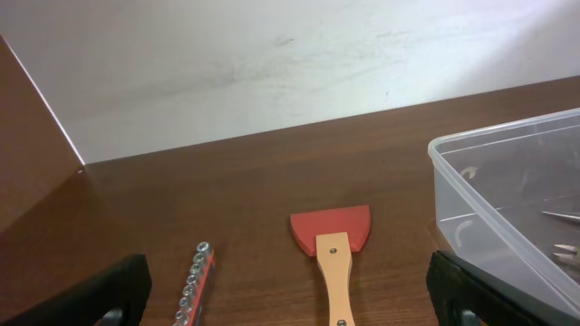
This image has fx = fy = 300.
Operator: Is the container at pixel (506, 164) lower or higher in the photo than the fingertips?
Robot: Higher.
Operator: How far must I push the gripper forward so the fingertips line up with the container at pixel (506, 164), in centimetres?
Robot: About 19 centimetres.
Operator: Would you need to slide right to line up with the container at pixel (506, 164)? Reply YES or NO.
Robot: YES.
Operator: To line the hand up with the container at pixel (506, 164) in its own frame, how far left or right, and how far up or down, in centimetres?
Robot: 22 centimetres right / 6 centimetres down.
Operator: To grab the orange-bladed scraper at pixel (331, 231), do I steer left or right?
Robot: Right.
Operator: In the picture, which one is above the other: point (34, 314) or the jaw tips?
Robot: The jaw tips.
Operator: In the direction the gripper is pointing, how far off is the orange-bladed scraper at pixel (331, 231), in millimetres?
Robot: About 192 millimetres.
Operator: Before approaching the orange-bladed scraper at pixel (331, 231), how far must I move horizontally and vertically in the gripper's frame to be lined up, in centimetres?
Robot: 5 centimetres right / 14 centimetres down.
